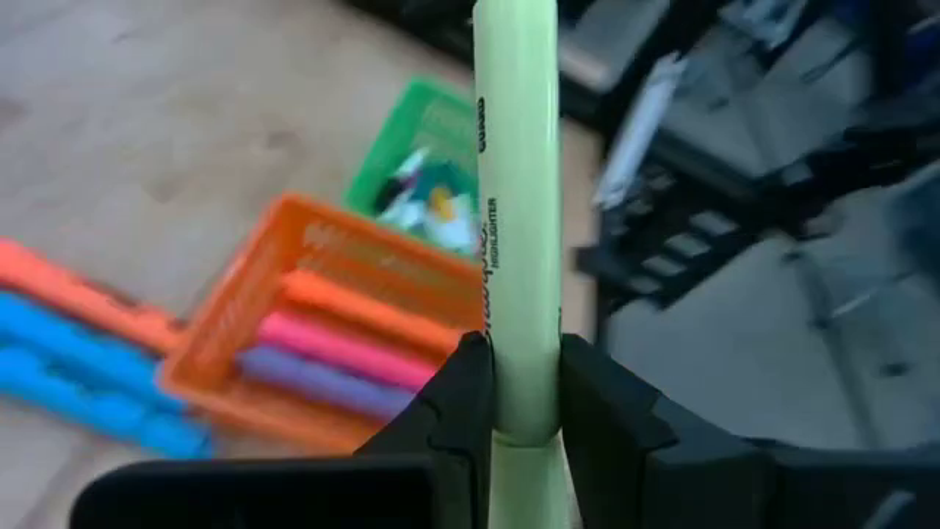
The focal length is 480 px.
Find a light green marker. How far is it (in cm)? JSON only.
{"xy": [514, 37], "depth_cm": 8.7}
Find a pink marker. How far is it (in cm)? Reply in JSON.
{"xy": [295, 332], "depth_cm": 23.0}
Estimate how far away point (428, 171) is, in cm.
35.1
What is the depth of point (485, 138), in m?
0.091
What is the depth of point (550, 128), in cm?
8.9
